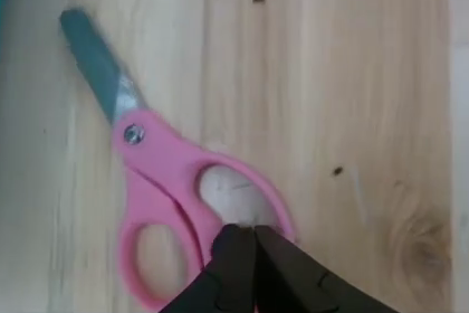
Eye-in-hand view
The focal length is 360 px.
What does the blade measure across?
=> 1.2 centimetres
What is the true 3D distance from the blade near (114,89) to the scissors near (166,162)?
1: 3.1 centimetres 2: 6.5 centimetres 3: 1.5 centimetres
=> 1
